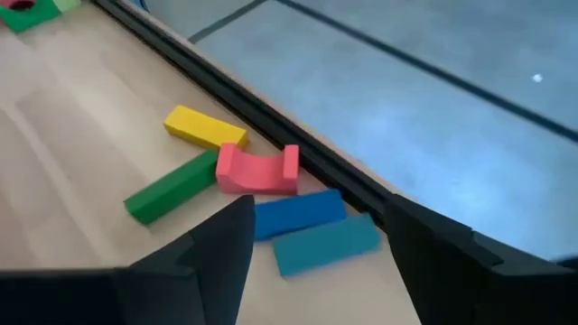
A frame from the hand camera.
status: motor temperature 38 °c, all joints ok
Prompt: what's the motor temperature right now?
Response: 38 °c

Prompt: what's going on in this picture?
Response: a black gripper is held over some colorful blocks lying on a pale wood-look surface beside a black strip and a grey tiled area.

Prompt: Would you say the red arch located at x=257, y=170 is less than 300 millimetres from the gripper's fingertips? (Y/N)
Response: Y

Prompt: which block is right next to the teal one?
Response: the blue block

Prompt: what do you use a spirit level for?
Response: checking if something is level

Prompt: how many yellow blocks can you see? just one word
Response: one

